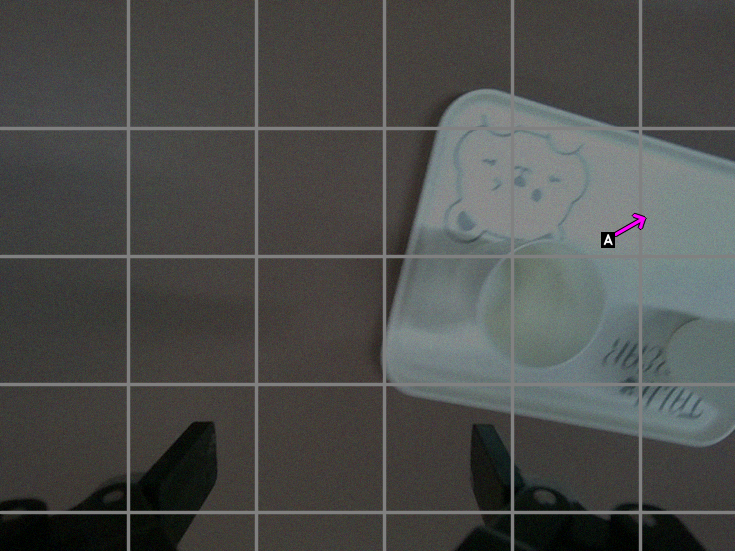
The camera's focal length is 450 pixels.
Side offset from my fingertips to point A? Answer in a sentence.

In the left-right direction, point A is displaced from the claw by 21.6 cm right.

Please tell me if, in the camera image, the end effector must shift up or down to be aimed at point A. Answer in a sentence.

Going by the hand-eye camera, the hand must shift toward point A up.

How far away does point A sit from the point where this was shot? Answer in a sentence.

The camera is separated from point A by 33.4 cm.

